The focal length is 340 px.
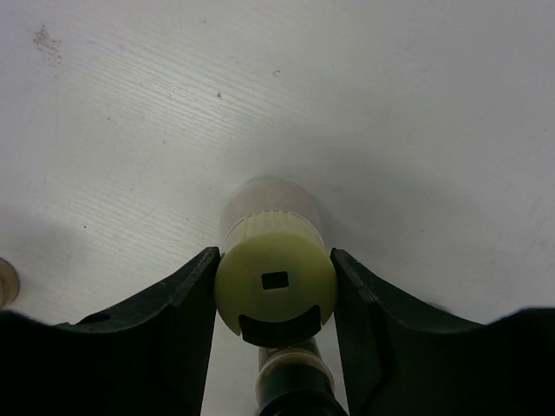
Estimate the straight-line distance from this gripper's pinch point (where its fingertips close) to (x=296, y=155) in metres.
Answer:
0.09

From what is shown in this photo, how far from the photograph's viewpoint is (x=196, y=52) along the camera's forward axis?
0.683 feet

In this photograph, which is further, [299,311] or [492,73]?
[492,73]

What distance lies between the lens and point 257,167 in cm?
22.3

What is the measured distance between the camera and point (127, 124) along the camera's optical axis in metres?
0.21

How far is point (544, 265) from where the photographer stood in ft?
0.82

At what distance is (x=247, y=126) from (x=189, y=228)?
0.08m

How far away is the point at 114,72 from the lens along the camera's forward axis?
0.21 metres

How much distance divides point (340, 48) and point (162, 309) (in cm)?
19.4

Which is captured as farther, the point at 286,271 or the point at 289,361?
the point at 289,361

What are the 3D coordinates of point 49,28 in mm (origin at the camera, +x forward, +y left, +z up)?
(201, 134, 106)

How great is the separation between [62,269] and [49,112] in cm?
10.2

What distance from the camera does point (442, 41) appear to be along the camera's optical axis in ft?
0.71

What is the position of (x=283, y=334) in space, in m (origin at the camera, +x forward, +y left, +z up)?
(0.126, -0.003, -0.048)

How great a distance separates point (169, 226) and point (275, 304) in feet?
0.41

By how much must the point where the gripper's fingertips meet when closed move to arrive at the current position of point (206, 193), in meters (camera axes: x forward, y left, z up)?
(0.075, 0.044, 0.029)

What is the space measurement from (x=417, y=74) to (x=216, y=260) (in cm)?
17.8

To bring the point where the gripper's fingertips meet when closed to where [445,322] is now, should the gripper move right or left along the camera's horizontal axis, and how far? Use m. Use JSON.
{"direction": "right", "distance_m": 0.034}

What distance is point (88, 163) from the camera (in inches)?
8.52

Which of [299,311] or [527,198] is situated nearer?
[299,311]

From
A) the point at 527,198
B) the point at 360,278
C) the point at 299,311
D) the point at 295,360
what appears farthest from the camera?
the point at 527,198

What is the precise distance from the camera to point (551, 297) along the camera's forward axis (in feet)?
0.83

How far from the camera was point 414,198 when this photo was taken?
23.3cm

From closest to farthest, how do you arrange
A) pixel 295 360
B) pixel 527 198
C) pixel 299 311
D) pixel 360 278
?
pixel 360 278 → pixel 299 311 → pixel 295 360 → pixel 527 198

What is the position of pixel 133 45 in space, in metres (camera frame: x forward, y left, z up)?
(0.205, 0.085, 0.098)

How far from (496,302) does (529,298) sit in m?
0.03

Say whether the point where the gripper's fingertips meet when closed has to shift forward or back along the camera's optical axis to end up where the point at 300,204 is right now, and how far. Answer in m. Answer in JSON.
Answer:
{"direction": "forward", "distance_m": 0.072}
